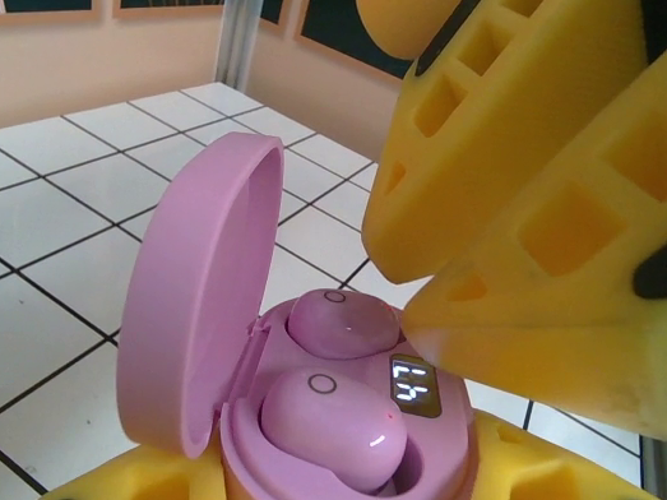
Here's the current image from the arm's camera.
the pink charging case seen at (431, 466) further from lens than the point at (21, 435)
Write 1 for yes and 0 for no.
0
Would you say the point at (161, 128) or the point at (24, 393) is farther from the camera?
Probably the point at (161, 128).
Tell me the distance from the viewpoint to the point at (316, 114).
That's 32.9 in.
